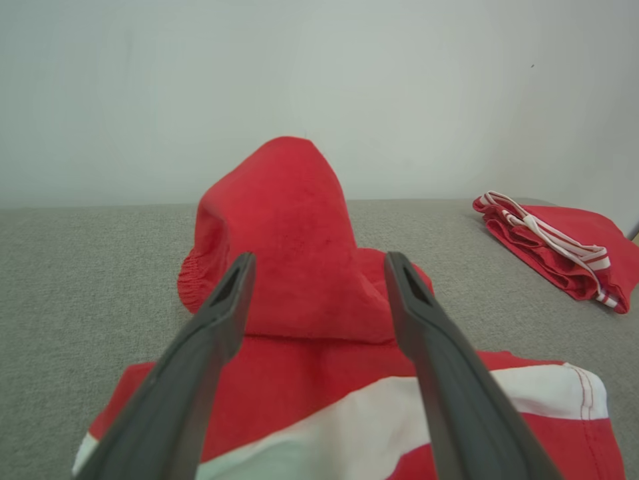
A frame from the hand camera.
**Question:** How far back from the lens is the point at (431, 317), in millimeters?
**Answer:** 77 mm

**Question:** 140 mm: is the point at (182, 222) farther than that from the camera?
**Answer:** Yes

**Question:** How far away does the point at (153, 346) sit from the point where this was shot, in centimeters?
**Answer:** 18.6 cm

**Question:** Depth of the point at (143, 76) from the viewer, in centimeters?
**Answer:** 36.5 cm

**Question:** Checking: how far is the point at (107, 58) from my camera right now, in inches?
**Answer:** 13.5 in

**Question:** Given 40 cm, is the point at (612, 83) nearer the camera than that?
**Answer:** No

